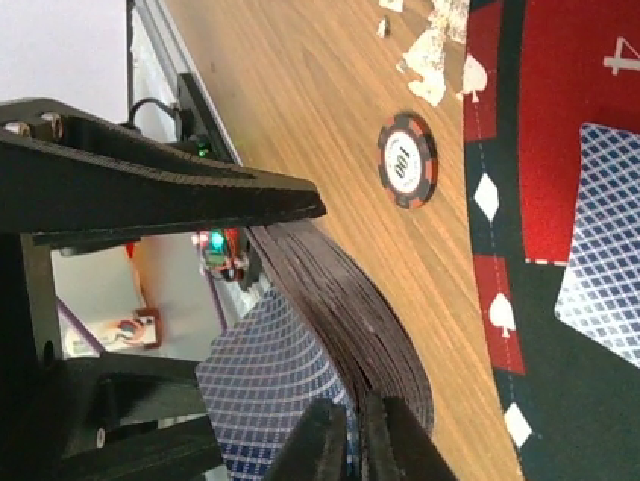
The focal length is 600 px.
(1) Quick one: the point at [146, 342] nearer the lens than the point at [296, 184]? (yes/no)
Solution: no
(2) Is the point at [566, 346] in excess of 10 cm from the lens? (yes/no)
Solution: yes
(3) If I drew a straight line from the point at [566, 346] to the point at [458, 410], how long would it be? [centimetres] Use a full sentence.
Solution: Taking depth into account, the point at [566, 346] and the point at [458, 410] are 7.8 cm apart.
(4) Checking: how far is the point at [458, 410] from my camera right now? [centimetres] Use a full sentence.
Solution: From the viewpoint of this photo, the point at [458, 410] is 25.1 cm away.
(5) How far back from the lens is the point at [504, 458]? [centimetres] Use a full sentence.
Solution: The point at [504, 458] is at a depth of 22.9 cm.
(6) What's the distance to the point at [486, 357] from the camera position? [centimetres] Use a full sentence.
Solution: The camera is separated from the point at [486, 357] by 22.7 cm.
